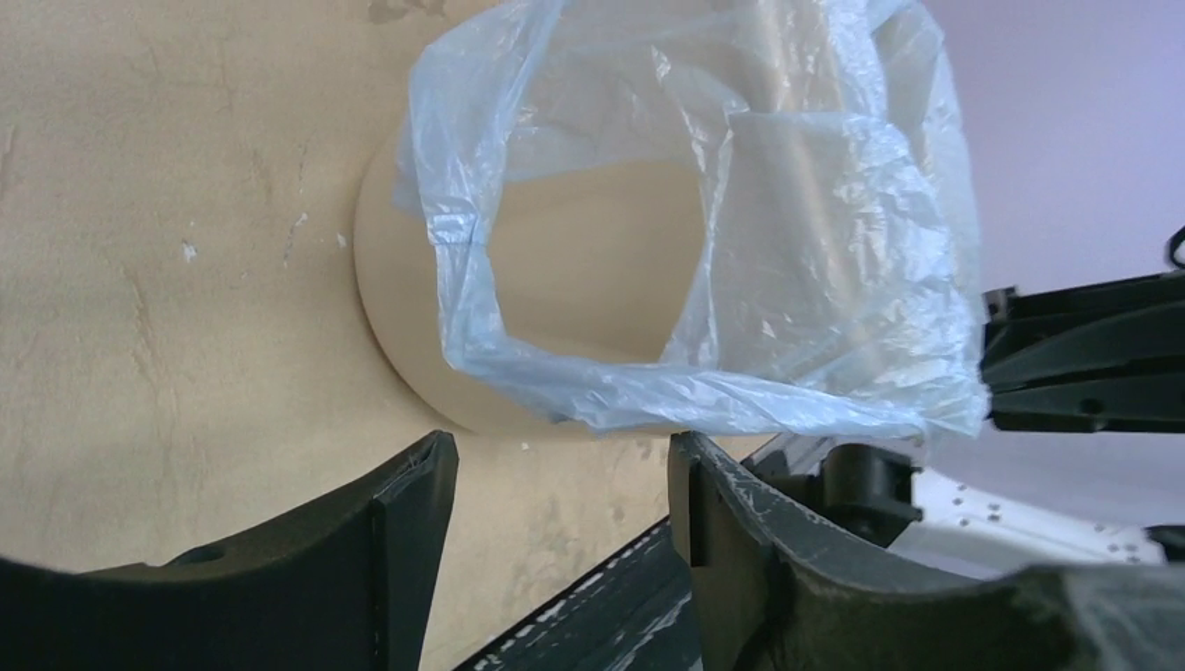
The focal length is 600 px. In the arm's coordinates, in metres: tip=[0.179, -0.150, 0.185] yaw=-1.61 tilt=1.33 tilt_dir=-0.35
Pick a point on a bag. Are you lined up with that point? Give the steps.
Bag: at (783, 210)
Spot straight below the gripper: (251, 487)
Gap right in the picture ~ 0.026 m
Gap up in the picture ~ 0.059 m
Picture right, in the arm's axes = (cos(yaw), sin(yaw)) = (cos(-1.61), sin(-1.61)) = (-0.039, -0.999)
Picture up, in the arm's axes = (-sin(yaw), cos(yaw)) = (0.999, -0.039)
Move = gap right * picture right + gap up * picture up = 0.026 * (-0.039, -0.999) + 0.059 * (0.999, -0.039) = (0.058, -0.028) m
New position = tip + move = (0.179, -0.150) + (0.058, -0.028) = (0.237, -0.178) m
Length of the move = sqrt(0.058**2 + (-0.028)**2) = 0.064 m
Lined up (within 0.02 m)? 0.064 >= 0.02, so no
